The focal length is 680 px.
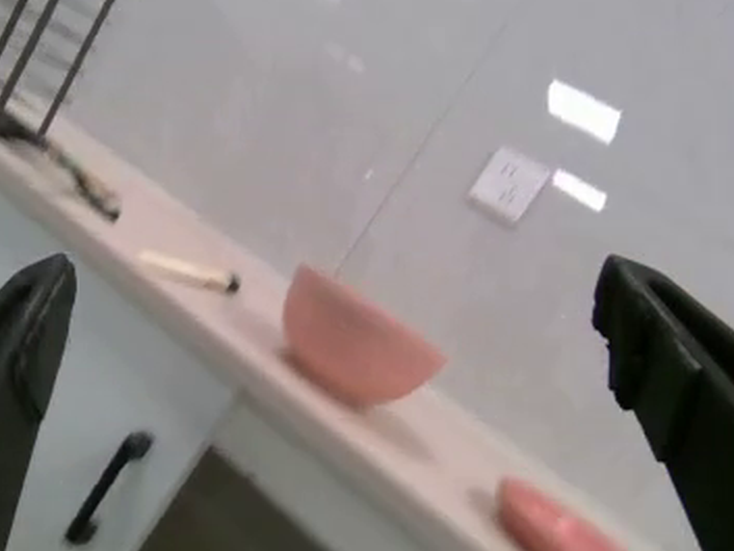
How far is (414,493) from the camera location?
1.357 feet

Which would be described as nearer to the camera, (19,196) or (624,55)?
(19,196)

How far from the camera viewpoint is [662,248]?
0.962m

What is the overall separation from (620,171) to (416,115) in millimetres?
308

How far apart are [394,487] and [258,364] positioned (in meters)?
0.122

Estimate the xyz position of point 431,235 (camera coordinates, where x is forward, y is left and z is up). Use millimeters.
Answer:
(1053, -92, 59)

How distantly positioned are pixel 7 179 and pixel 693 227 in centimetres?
83.9

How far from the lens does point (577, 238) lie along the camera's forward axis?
0.993 metres

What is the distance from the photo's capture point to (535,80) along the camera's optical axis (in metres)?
1.041

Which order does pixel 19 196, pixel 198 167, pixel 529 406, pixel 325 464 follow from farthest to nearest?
pixel 198 167
pixel 529 406
pixel 19 196
pixel 325 464

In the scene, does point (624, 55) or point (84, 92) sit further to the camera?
point (84, 92)

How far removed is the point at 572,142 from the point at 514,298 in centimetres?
23.8

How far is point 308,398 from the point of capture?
1.528 feet

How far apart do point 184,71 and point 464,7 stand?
50.9 cm

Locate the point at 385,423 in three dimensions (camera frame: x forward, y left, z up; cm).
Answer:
(55.8, -1.3, -12.1)

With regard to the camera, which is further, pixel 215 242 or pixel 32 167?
pixel 215 242

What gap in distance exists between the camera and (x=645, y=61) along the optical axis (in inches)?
39.40

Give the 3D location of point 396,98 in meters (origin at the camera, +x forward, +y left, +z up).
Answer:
(1.100, -0.040, 0.280)

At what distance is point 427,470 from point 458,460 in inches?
5.35

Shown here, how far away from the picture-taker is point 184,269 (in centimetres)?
56.9

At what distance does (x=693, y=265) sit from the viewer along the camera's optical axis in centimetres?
94.9

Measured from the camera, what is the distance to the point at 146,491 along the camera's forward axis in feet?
1.552

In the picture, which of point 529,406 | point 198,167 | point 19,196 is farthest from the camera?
point 198,167
